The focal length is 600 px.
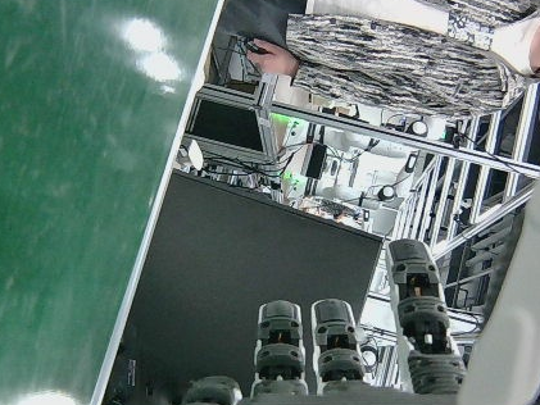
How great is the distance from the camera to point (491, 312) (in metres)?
0.087

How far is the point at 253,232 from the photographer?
0.534 m

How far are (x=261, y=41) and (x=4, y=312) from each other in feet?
4.897

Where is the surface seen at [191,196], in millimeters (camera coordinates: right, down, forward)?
(-70, -5, 542)

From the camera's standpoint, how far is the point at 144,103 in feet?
0.818

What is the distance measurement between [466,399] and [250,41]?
62.57 inches

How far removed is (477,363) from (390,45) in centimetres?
154.7

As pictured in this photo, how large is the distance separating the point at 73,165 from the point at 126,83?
0.045 metres

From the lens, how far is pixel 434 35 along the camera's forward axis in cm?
154.7

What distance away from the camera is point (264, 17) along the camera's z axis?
1.549 meters

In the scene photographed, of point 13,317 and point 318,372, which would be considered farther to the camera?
point 318,372

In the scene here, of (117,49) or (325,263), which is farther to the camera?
(325,263)

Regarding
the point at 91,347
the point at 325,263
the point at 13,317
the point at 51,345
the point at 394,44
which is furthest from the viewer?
the point at 394,44

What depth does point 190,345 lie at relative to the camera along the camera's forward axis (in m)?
0.613

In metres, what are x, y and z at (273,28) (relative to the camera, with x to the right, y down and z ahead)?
(0.011, -0.442, 1.550)

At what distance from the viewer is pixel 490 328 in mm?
86

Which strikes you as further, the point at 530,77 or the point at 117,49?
the point at 530,77

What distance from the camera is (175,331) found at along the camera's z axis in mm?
611

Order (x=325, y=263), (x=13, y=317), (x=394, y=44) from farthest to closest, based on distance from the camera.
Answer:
(x=394, y=44), (x=325, y=263), (x=13, y=317)

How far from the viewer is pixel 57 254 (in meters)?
0.201

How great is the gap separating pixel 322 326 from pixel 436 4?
1446 mm

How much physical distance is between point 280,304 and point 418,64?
4.779 feet

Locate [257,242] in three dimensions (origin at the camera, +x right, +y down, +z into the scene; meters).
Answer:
(-0.011, 0.036, 0.536)
